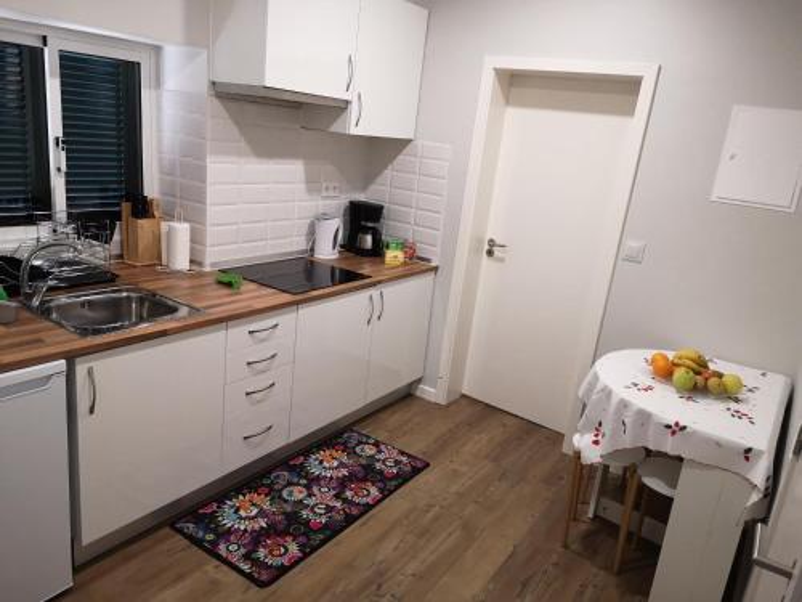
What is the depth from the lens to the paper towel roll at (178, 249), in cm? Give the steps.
Edge pixels: (178, 221), (178, 270)
Actual span across the line of sight ≈ 21.6 cm
Apparent span = 270 − 221 = 49 px
Focal length ≈ 600 px
Depth = focal length × actual span ÷ apparent span = 600 × 21.6 ÷ 49 = 264.5 cm
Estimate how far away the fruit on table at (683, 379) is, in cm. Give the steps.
Edge pixels: (683, 366), (683, 392)
Actual span across the line of sight ≈ 9.5 cm
Apparent span = 392 − 366 = 26 px
Depth = focal length × actual span ÷ apparent span = 600 × 9.5 ÷ 26 = 219.2 cm
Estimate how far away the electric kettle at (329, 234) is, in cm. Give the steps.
Edge pixels: (328, 215), (325, 259)
Actual span across the line of sight ≈ 24.1 cm
Apparent span = √((328 − 325)² + (259 − 215)²) = 44 px
Depth = focal length × actual span ÷ apparent span = 600 × 24.1 ÷ 44 = 328.6 cm
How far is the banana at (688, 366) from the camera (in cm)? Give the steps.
Edge pixels: (671, 360), (704, 369)
Actual span across the line of sight ≈ 12.9 cm
Apparent span = √((704 − 671)² + (369 − 360)²) = 34 px
Depth = focal length × actual span ÷ apparent span = 600 × 12.9 ÷ 34 = 227.6 cm
